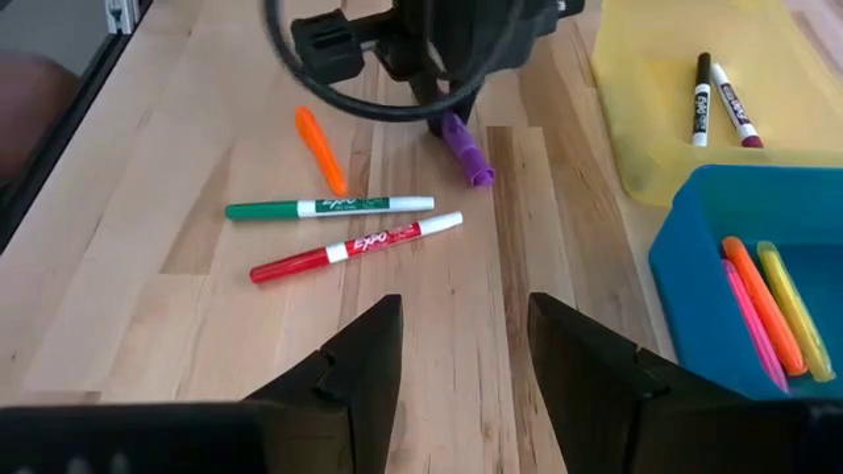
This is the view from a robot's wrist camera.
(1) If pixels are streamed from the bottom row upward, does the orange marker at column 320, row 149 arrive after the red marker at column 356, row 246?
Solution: Yes.
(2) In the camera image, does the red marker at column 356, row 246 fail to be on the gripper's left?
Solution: No.
